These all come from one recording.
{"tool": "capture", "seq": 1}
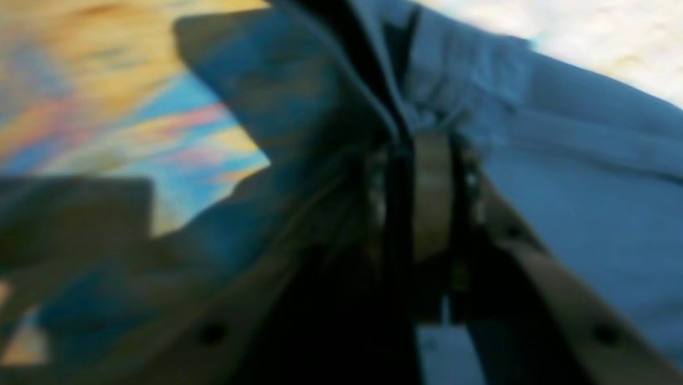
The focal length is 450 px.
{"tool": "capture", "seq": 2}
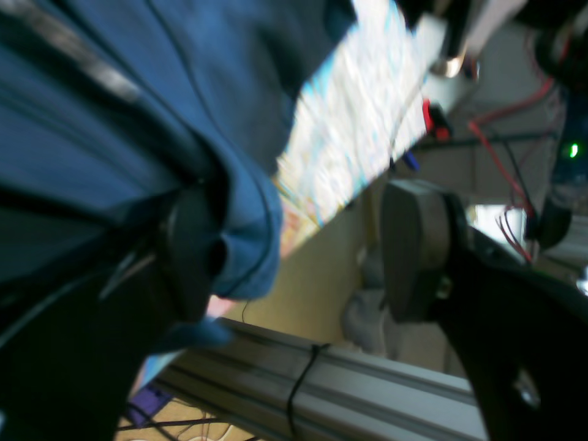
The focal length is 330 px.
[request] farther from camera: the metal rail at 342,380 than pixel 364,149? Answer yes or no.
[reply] No
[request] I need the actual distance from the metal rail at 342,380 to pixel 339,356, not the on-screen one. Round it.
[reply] 0.02 m
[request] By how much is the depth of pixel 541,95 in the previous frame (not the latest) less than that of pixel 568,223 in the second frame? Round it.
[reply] 0.08 m
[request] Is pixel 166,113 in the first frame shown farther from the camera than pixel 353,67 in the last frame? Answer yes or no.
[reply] No
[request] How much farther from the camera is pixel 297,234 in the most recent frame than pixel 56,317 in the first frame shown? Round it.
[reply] 0.08 m
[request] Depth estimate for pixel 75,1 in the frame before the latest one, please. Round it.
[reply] 0.16 m
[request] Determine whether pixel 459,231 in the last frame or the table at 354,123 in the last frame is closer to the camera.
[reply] Pixel 459,231 in the last frame
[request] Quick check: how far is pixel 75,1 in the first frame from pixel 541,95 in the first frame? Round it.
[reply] 0.17 m
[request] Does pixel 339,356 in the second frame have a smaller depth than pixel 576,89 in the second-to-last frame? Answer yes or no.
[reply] No
